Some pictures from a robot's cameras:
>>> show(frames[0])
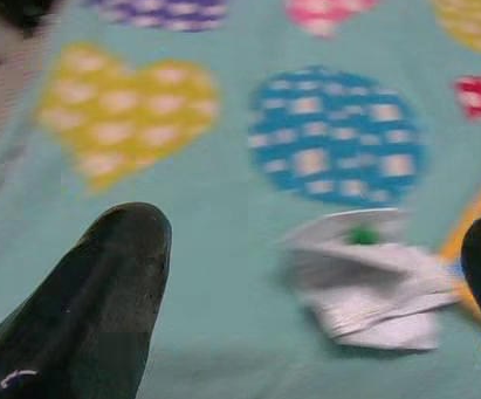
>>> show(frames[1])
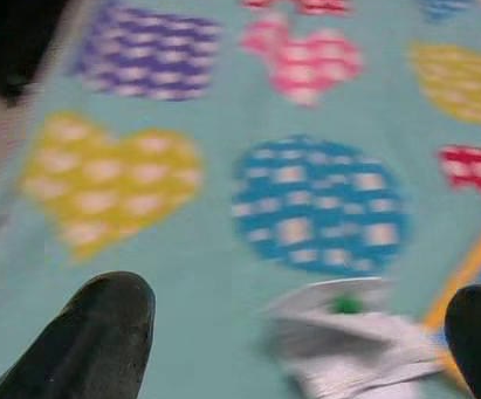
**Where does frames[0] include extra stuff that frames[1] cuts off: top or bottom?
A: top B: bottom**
B

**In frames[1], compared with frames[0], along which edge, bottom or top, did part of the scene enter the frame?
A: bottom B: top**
B

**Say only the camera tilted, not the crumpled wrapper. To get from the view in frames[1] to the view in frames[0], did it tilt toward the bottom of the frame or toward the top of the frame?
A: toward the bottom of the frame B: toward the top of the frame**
A

